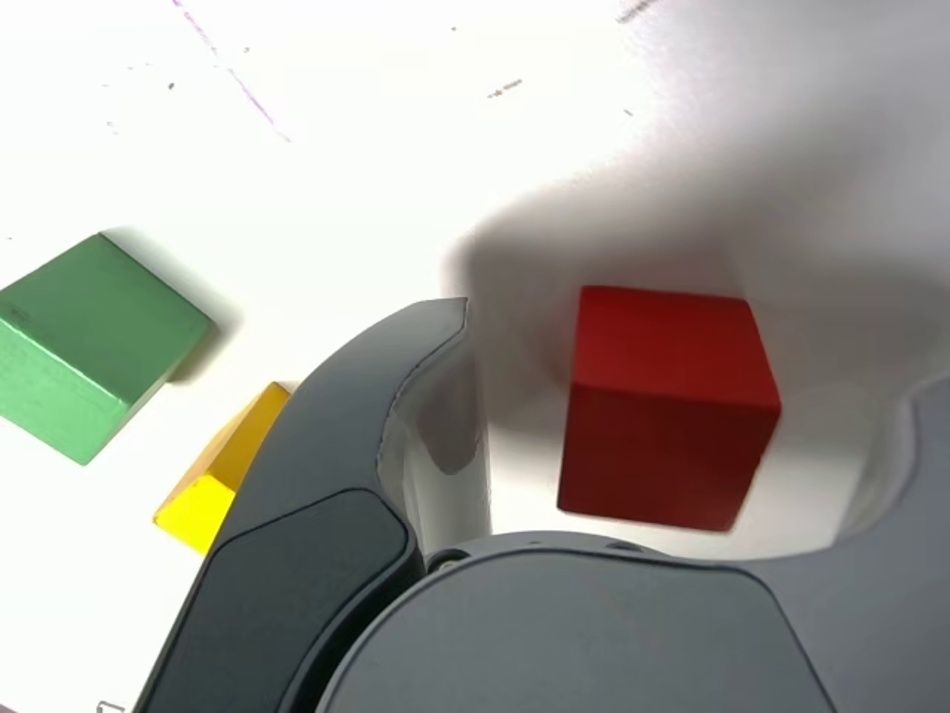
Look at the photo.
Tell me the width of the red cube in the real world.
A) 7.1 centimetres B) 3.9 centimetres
B
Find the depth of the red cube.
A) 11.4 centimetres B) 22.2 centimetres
A
